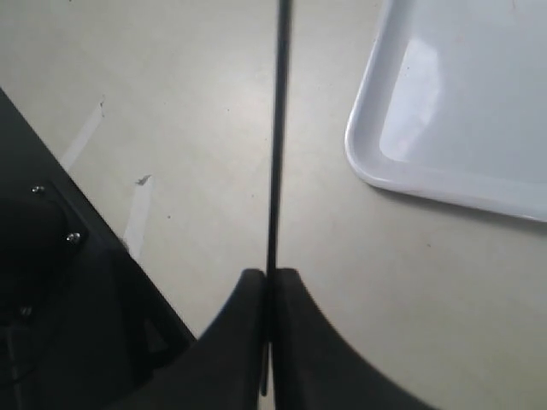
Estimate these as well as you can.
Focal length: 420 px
Input: Work out how far the metal skewer seen at <279, 128> is from the camera's viewpoint. Tell me briefly.
Output: The distance from the camera to the metal skewer seen at <279, 128> is 29.0 centimetres.
Input: Which one is deeper in the image, point <349, 280> or point <291, 60>? Tell me briefly.
Output: Of point <291, 60> and point <349, 280>, the one sitting further away is point <291, 60>.
Input: What's the camera depth reading for point <74, 372>? Tell me briefly.
Output: Looking through the camera, point <74, 372> is about 31.4 centimetres away.
Input: Distance of point <33, 213> from the lens? Tell me briefly.
Output: The depth of point <33, 213> is 31.8 centimetres.
Input: Depth estimate for point <383, 222>, please. Tell me briefly.
Output: In this image, the depth of point <383, 222> is roughly 23.6 centimetres.
Input: For this image, is point <32, 64> less than 40 centimetres away from the camera?
Output: No.
